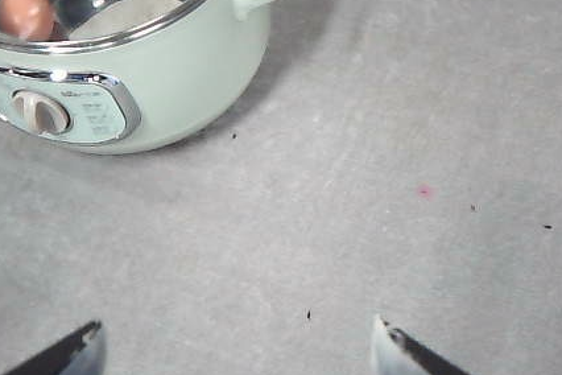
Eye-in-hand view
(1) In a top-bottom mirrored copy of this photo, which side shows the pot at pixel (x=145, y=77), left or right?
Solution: Left.
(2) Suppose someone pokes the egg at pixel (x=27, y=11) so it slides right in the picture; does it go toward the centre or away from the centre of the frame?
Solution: Toward the centre.
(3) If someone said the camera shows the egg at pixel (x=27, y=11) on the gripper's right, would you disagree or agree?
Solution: Disagree.
